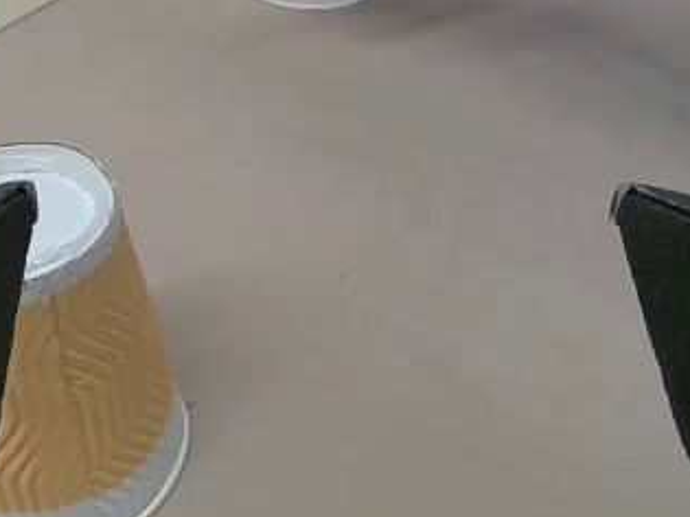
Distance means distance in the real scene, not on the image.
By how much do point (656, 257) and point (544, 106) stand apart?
0.28 m

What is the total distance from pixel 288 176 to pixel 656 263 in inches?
9.28

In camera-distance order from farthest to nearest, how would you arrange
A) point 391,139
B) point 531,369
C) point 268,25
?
point 268,25, point 391,139, point 531,369

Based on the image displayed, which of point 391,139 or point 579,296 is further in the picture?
point 391,139

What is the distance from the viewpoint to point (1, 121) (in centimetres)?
34.3

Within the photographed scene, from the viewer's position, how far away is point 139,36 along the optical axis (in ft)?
1.33

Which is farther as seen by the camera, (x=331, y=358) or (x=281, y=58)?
(x=281, y=58)

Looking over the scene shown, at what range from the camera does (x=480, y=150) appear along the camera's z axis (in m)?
0.34

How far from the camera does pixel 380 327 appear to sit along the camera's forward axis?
0.885 feet

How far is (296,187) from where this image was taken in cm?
31.9

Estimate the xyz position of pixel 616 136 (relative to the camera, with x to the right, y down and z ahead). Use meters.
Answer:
(0.108, -0.049, 0.354)

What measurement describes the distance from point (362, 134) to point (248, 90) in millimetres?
58

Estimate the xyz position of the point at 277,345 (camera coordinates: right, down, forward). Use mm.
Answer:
(-21, 25, 262)

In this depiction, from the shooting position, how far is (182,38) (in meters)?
0.41

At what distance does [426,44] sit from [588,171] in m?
0.12

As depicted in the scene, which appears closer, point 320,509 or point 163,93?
point 320,509

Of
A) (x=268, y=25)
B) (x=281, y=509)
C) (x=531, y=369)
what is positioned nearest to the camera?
(x=281, y=509)

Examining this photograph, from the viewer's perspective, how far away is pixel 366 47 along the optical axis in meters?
0.41

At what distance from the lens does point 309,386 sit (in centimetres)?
25.1

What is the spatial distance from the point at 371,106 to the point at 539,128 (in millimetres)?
69

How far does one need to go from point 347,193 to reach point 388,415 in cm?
10.0

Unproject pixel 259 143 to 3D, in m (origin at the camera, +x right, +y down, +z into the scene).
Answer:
(-0.034, -0.046, 0.341)

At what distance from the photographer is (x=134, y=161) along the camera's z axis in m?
0.33
